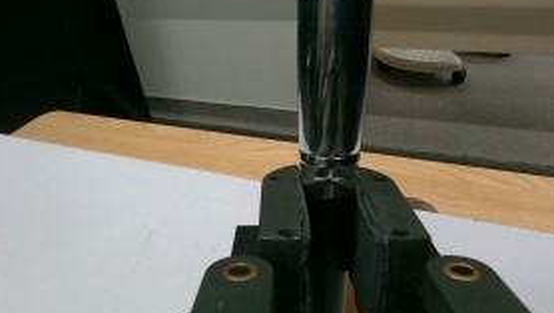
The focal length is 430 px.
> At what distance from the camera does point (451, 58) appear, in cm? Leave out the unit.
172.0
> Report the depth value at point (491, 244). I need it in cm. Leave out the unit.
30.8
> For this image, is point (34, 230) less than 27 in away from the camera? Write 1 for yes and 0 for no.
1
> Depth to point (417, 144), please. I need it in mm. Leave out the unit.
1455
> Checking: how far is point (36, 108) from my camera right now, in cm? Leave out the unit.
142.3
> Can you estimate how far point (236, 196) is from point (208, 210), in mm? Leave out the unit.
29
